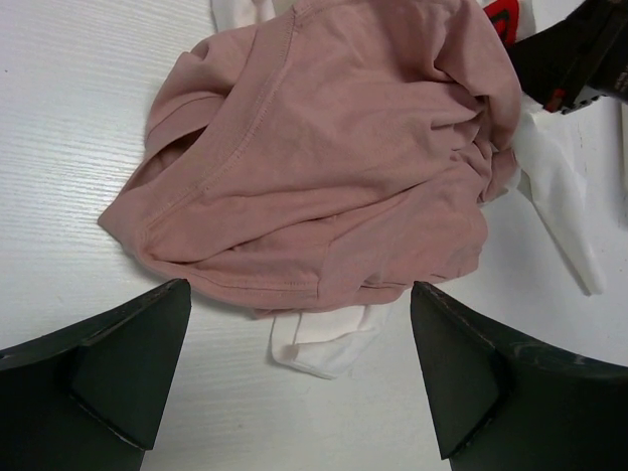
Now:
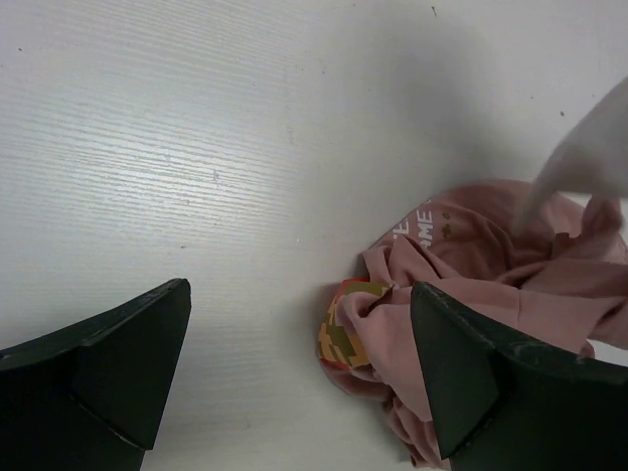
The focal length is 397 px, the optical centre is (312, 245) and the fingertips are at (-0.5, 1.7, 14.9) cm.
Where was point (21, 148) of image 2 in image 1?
[9, 163]
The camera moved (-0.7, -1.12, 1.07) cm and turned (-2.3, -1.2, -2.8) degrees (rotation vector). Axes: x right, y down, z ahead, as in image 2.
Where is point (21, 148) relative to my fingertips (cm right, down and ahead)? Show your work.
Same point in image 1: (9, 163)
Lens distortion: small
Corrected for the turn = (9, 163) rotated by (2.3, 1.2, 2.8) degrees = (24, 133)
Disparity in y = 133 - 148 = -15 px
Pixels from centre = 133 - 245 = -112 px
Depth = (focal length × move down - pixels from centre × move ahead) / disparity = (397 × (-1.12) - (-112) × 1.07) / (-15) = (-444.64 - (-119.84)) / (-15) = -324.8 / (-15) = 21.7 cm
Right of the camera ≈ -16.2 cm
Down from the camera ≈ -5.4 cm
Offset = (right, down, depth) - fingertips = (-16.2, -5.4, 21.7) - (-0.5, 1.7, 14.9) = (-15.7, -7.1, 6.8) cm
Would the fingertips close on that exact spot? no
